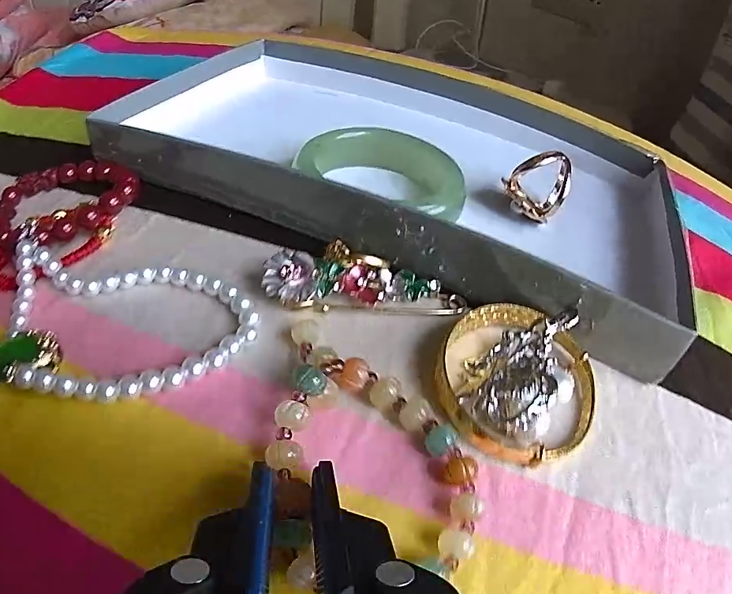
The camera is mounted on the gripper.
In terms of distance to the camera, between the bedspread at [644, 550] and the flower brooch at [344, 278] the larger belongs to the flower brooch.
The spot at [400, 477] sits 13.1cm from the camera.
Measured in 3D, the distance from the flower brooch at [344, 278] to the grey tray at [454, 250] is 4.1cm.
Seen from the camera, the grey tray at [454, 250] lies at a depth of 17.3cm.
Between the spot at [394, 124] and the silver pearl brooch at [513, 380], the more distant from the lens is the spot at [394, 124].
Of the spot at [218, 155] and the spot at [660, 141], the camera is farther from the spot at [660, 141].
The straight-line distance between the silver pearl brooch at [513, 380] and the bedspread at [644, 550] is 7.2cm.
